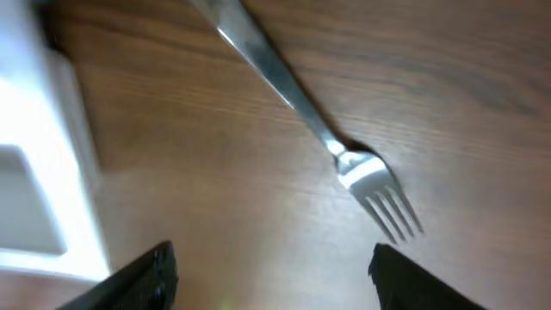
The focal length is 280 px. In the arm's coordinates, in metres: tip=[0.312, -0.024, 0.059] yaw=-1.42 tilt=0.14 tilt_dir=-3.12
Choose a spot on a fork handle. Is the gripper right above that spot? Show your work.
Fork handle: at (232, 28)
Going straight down, the gripper lands at: (276, 146)
Error right in the image ~ -0.020 m
Error up in the image ~ 0.061 m
Image right, in the arm's axes = (cos(yaw), sin(yaw)) = (cos(-1.42), sin(-1.42)) = (0.150, -0.989)
Image up, in the arm's axes = (-sin(yaw), cos(yaw)) = (0.989, 0.150)
Move = error right * image right + error up * image up = -0.020 * (0.150, -0.989) + 0.061 * (0.989, 0.150) = (0.057, 0.029) m
Target = tip + move = (0.312, -0.024) + (0.057, 0.029) = (0.369, 0.005) m
Distance to move = sqrt(0.057**2 + 0.029**2) = 0.064 m
Lined up (within 0.02 m)? 0.064 >= 0.02, so no
